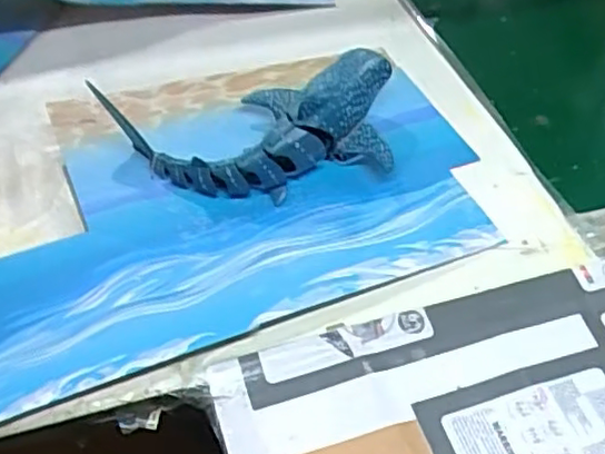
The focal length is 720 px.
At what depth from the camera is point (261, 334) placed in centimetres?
51.7

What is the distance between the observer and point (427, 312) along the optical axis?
0.539 m

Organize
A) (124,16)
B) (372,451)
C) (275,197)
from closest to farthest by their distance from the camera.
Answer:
(372,451) → (275,197) → (124,16)

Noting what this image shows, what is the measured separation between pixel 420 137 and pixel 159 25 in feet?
1.176

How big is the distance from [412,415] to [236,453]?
0.121 meters

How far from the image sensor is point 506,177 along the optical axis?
63.9cm

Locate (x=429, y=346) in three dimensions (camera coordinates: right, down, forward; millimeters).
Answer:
(93, 87, 524)

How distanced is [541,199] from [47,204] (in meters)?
0.424

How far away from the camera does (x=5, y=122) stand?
67.9 centimetres

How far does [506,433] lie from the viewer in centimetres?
48.7

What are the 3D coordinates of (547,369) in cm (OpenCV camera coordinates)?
(17.6, 10.3, 51.7)

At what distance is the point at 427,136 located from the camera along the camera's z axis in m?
0.677

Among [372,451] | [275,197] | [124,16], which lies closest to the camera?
[372,451]

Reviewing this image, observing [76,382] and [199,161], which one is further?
[199,161]

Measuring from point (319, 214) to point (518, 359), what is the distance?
192mm

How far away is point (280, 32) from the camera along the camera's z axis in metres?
0.829

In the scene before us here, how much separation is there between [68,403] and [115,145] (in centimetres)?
23.3

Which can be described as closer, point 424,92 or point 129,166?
point 129,166

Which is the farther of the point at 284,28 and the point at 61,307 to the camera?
the point at 284,28

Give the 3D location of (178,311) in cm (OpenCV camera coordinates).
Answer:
(-8.9, 6.0, 51.7)

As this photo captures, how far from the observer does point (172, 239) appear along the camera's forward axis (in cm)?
56.4

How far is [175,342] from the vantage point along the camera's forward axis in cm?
50.0

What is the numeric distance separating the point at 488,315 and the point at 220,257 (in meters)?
0.207
